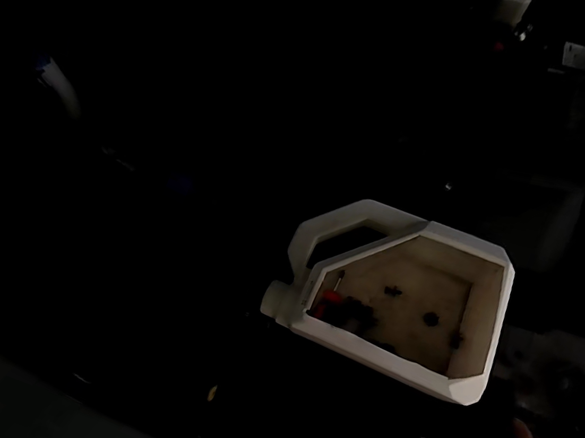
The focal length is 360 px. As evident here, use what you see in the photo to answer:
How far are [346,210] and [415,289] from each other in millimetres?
156

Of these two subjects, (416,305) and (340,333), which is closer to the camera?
(340,333)

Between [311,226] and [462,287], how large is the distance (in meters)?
0.241

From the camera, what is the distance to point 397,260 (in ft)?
1.749

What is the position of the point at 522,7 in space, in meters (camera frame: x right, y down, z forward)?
(0.488, -0.441, 0.777)

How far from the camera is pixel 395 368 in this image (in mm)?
385

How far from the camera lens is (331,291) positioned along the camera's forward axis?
1.680 ft

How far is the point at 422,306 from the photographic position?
50.5cm

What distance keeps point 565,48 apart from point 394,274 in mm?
625

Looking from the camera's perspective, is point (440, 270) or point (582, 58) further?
point (582, 58)

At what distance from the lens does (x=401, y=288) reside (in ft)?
1.698

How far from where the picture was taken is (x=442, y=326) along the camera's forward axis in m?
0.490

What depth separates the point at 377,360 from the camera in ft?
1.272

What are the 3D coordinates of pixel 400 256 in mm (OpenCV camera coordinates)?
(165, 60, 533)

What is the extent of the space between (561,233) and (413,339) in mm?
329

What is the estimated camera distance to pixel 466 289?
510 mm

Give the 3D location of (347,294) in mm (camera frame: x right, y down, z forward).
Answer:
(82, 112, 516)

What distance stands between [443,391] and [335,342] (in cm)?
12.8

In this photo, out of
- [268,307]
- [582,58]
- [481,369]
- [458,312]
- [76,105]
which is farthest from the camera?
[76,105]

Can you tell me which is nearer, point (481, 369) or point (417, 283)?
point (481, 369)

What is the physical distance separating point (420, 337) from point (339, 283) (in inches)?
5.39

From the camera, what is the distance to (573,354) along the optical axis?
47.4 centimetres

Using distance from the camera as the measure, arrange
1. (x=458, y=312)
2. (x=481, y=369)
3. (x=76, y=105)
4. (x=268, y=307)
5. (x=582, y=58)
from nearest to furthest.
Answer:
(x=481, y=369)
(x=268, y=307)
(x=458, y=312)
(x=582, y=58)
(x=76, y=105)
